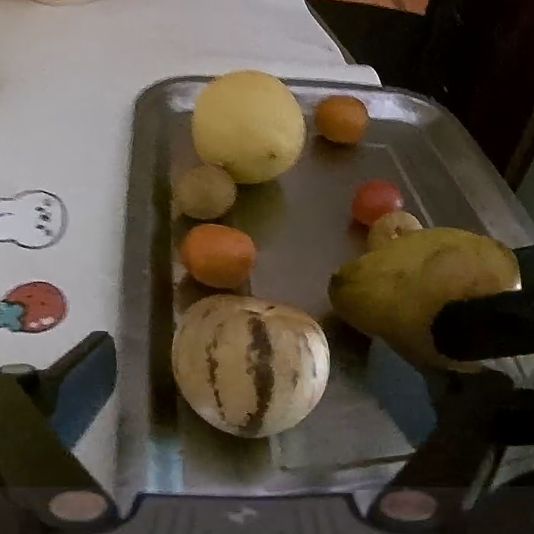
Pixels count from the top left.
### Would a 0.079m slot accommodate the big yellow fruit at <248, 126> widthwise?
Yes.

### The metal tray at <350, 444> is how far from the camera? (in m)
Roughly 0.183m from the viewpoint.

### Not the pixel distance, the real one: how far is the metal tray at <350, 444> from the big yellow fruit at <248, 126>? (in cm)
Close to 14.8cm.

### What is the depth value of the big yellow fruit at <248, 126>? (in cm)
Estimated at 26.0cm.

